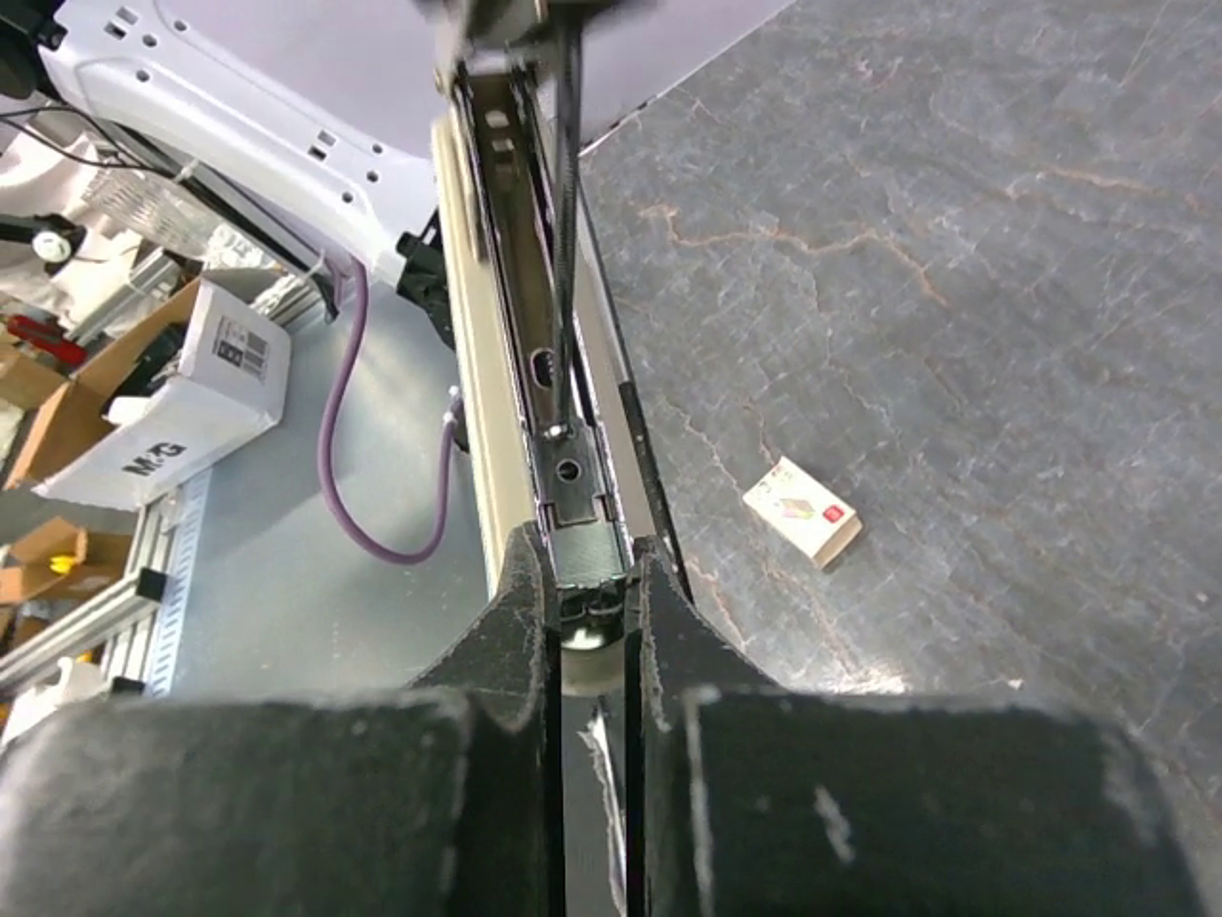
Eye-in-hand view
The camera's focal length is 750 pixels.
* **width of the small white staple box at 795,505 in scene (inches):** 1.2
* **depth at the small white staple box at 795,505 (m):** 0.372
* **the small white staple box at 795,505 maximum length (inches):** 2.1
